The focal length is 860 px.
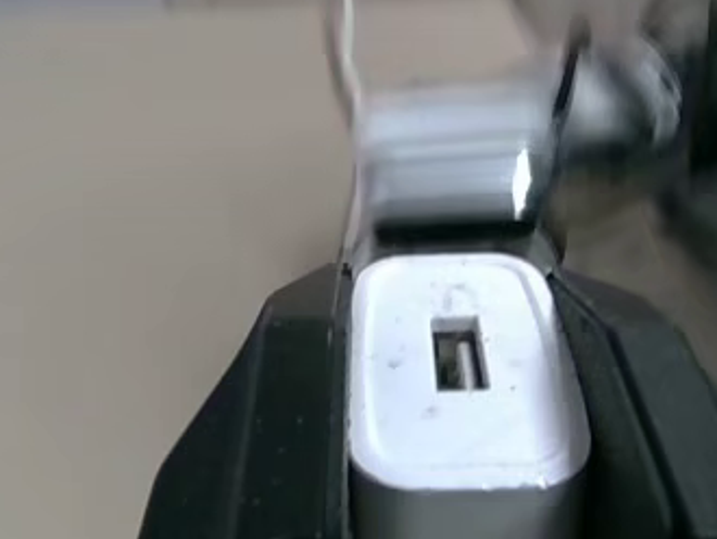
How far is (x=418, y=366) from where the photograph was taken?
0.09 m

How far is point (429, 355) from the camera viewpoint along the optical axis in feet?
0.28

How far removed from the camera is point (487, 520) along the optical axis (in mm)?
76

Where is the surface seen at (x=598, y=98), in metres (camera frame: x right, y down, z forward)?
(0.090, -0.064, 0.318)

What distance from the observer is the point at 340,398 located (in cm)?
7.3

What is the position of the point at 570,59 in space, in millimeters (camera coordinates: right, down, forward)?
(81, -81, 325)

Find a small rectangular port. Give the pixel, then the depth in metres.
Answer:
(457, 355), 0.089 metres

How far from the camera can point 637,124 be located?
0.32 metres

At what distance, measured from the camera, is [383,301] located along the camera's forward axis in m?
0.09

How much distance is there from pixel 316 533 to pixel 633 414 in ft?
0.09

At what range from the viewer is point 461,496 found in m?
0.07

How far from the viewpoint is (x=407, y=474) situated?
0.07 metres

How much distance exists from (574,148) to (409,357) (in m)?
0.24
